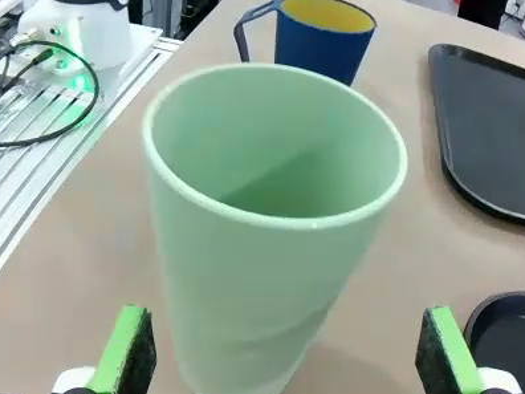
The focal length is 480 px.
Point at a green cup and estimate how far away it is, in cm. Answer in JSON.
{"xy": [265, 236], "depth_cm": 12.5}
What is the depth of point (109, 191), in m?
0.338
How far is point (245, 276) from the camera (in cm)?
13.9
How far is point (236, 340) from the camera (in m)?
0.170
